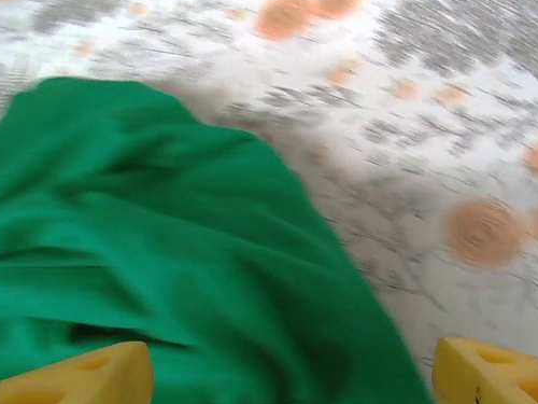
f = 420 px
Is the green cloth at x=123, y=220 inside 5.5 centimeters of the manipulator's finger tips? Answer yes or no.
no
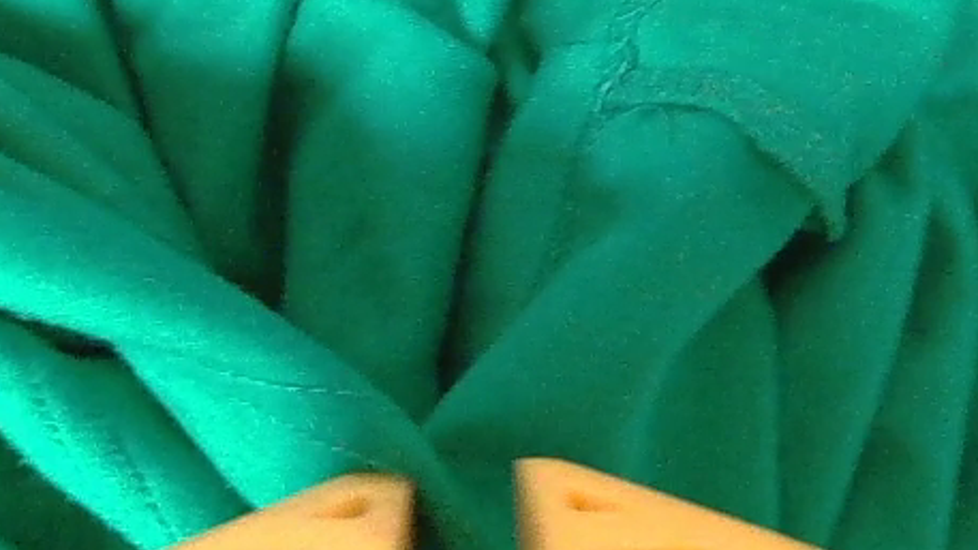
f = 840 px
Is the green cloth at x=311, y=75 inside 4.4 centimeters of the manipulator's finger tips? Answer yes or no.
no
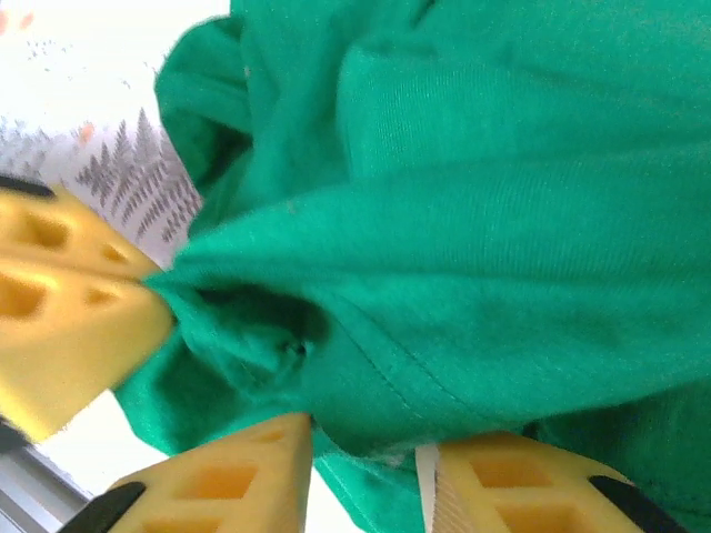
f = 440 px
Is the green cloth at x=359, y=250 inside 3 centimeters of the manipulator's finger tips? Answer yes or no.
no
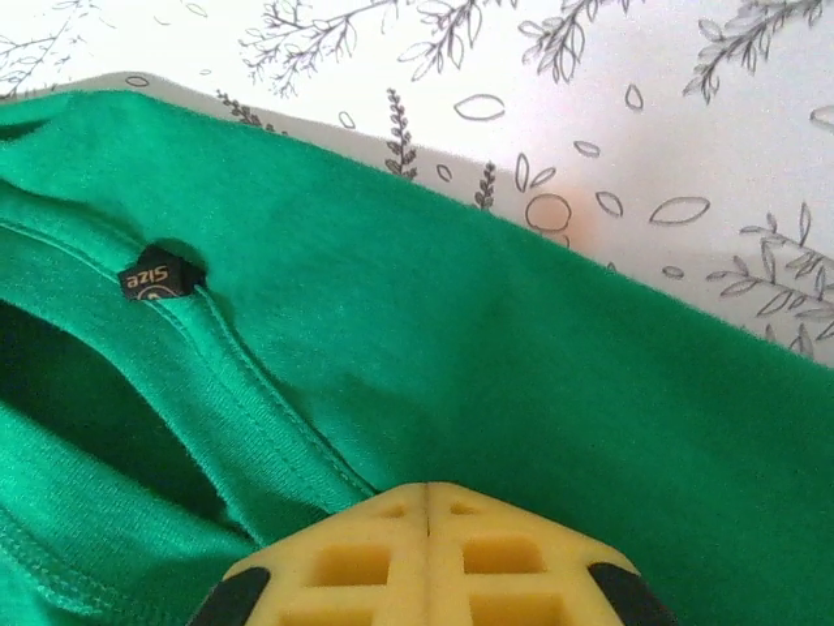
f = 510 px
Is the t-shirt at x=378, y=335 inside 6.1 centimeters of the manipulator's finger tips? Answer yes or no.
yes
